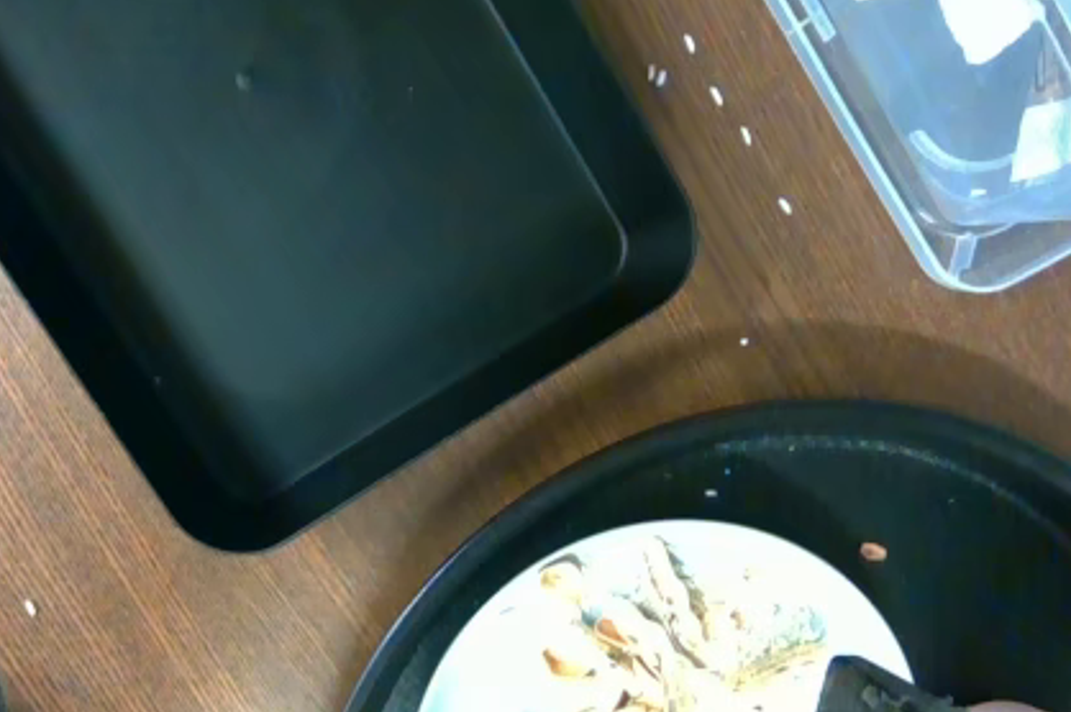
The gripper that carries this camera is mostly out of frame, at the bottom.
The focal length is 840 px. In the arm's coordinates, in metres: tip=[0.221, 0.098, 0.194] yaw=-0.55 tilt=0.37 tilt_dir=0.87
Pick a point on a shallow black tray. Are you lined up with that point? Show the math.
Shallow black tray: pixel (1018, 587)
Where the gripper would land: (384, 463)
Gap right in the image ≈ 0.242 m
Gap up in the image ≈ -0.051 m
Image right, in the arm's axes = (cos(yaw), sin(yaw)) = (cos(-0.55), sin(-0.55)) = (0.853, -0.523)
Image up, in the arm's axes = (-sin(yaw), cos(yaw)) = (0.523, 0.853)
Move = gap right × image right + gap up × image up = 0.242 × (0.853, -0.523) + (-0.051) × (0.523, 0.853) = (0.180, -0.170) m
New position = tip + move = (0.221, 0.098) + (0.180, -0.170) = (0.401, -0.072) m
Distance to move = √(0.180² + (-0.170)²) = 0.248 m
Lined up (within 0.02 m)? 0.248 ≥ 0.02, so no
